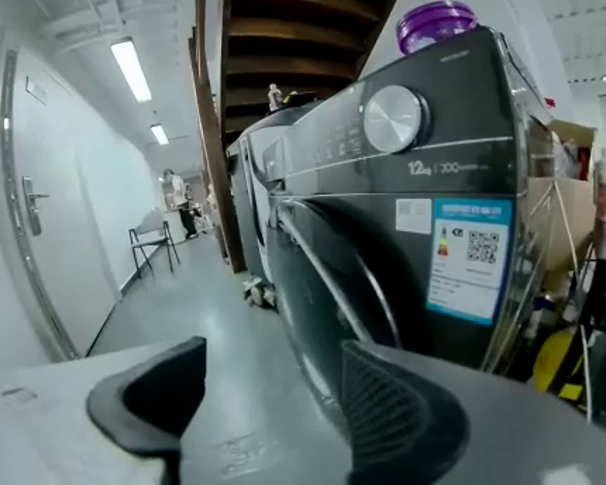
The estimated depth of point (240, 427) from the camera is 2 ft.
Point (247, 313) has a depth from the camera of 4 ft.
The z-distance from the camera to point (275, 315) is 4 ft.
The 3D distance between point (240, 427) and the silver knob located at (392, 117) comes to 3 ft.
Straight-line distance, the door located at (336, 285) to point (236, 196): 4 ft.
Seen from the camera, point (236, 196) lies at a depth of 4 ft.
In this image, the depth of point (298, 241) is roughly 1 ft.
